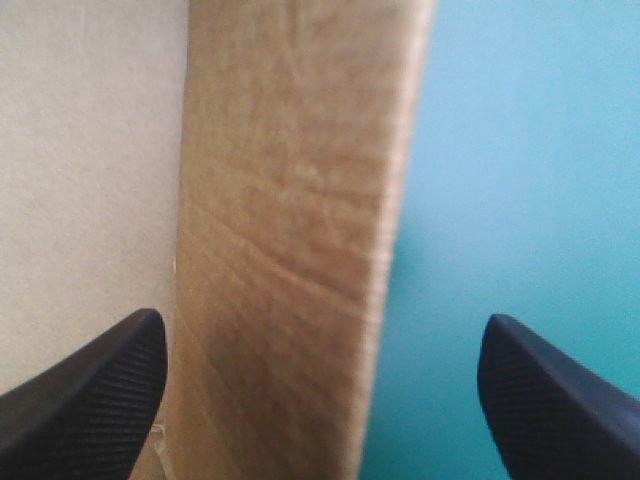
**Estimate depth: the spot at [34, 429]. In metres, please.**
0.070 metres

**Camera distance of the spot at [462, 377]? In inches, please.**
7.3 inches

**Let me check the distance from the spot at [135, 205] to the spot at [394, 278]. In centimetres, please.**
9.3 centimetres

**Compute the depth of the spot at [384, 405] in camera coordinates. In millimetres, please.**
184 millimetres

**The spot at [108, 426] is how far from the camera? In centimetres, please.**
9.3 centimetres

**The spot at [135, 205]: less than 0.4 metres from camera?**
Yes

